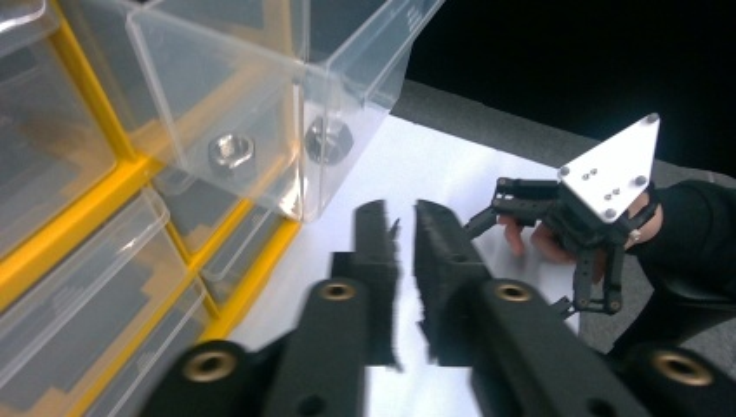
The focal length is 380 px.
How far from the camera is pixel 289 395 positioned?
48 millimetres

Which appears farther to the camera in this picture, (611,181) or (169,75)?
(611,181)

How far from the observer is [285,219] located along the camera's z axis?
396mm

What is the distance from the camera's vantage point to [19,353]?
5.81 inches

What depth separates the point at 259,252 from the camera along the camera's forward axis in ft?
1.20

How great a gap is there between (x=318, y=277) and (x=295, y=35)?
0.24 m

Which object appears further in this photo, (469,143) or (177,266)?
(469,143)

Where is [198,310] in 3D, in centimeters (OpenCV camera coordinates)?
(-13.4, 8.0, 29.8)

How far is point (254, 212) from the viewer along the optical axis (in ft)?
0.99

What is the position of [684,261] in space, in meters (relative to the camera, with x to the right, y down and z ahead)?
(0.313, 0.052, 0.370)

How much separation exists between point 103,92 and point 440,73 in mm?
1451

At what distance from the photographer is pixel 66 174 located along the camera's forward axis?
15.1 cm

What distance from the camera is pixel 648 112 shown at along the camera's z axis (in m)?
1.27

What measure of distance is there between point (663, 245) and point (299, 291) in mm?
360

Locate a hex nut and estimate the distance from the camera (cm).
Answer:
(231,150), 14.8 cm

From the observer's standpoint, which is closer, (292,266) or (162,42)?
(162,42)

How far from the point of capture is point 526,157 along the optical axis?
143.8 cm

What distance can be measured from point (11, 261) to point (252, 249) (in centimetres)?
21.0
